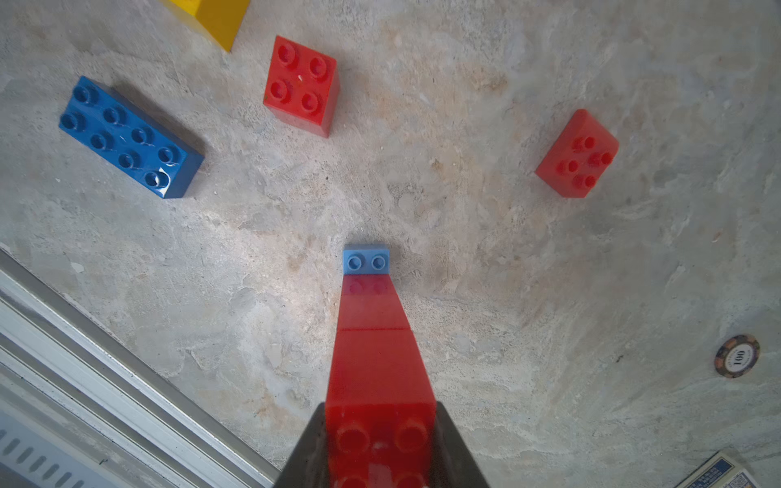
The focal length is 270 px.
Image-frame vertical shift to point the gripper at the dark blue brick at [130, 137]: Up.
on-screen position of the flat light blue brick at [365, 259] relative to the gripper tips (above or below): Above.
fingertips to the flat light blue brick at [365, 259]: 105 mm.
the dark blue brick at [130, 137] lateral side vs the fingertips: Left.
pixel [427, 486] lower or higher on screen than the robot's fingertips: Lower.
